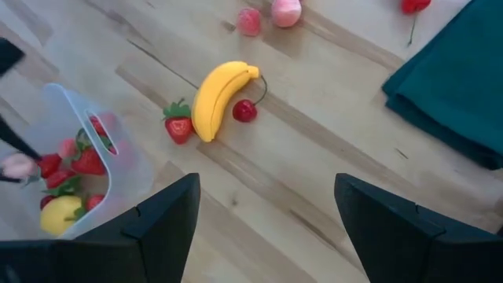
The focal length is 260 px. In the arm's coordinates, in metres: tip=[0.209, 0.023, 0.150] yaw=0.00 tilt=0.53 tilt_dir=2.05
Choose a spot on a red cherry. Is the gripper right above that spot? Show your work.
Red cherry: at (244, 111)
Where the gripper would land: (303, 174)
Error right in the picture ~ -0.057 m
Error up in the picture ~ 0.066 m
Picture right, in the arm's axes = (cos(yaw), sin(yaw)) = (cos(0.00), sin(0.00)) = (1.000, 0.000)
Picture up, in the arm's axes = (-sin(yaw), cos(yaw)) = (0.000, 1.000)
Move = error right * picture right + error up * picture up = -0.057 * (1.000, 0.000) + 0.066 * (0.000, 1.000) = (-0.057, 0.066) m
New position = tip + move = (0.209, 0.023) + (-0.057, 0.066) = (0.152, 0.089) m
Distance to move = sqrt((-0.057)**2 + 0.066**2) = 0.087 m
Lined up (within 0.02 m)? 0.087 >= 0.02, so no
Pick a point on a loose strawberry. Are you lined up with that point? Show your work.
Loose strawberry: at (178, 127)
Where the gripper would land: (303, 174)
Error right in the picture ~ -0.128 m
Error up in the picture ~ 0.051 m
Picture right, in the arm's axes = (cos(yaw), sin(yaw)) = (cos(0.00), sin(0.00)) = (1.000, 0.000)
Picture up, in the arm's axes = (-sin(yaw), cos(yaw)) = (0.000, 1.000)
Move = error right * picture right + error up * picture up = -0.128 * (1.000, 0.000) + 0.051 * (0.000, 1.000) = (-0.128, 0.051) m
New position = tip + move = (0.209, 0.023) + (-0.128, 0.051) = (0.081, 0.074) m
Distance to move = sqrt((-0.128)**2 + 0.051**2) = 0.138 m
Lined up (within 0.02 m)? 0.138 >= 0.02, so no
